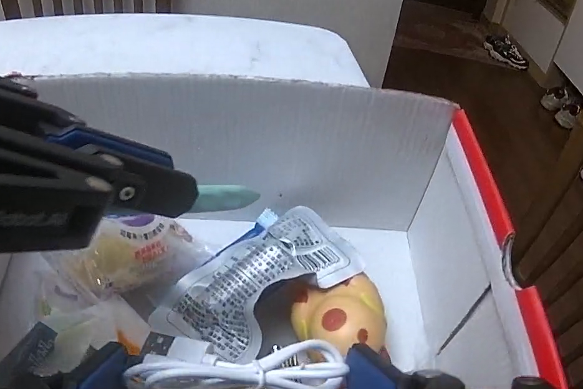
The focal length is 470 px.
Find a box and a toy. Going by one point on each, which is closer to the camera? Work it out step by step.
Box: pixel (393, 169), depth ≈ 27.3 cm
Toy: pixel (345, 313), depth ≈ 21.0 cm
Comparison: 21.0 < 27.3
Closer to the camera: toy
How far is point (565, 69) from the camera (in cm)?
180.6
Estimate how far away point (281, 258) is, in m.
0.241
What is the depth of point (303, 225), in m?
0.263
